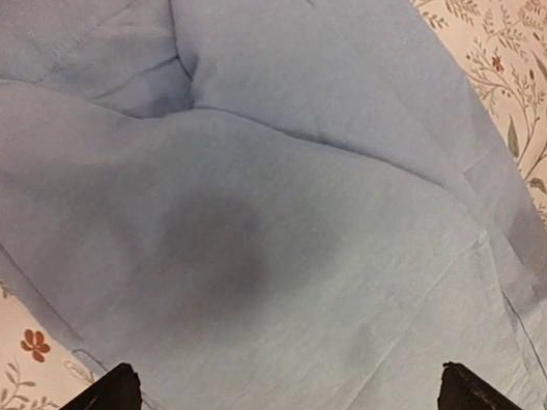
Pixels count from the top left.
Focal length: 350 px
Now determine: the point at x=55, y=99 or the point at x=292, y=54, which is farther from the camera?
the point at x=292, y=54
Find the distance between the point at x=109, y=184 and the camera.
15.2 centimeters
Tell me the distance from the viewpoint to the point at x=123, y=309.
14.9 centimeters
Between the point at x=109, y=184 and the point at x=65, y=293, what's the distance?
5.6 centimeters
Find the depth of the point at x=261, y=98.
17.1 centimeters
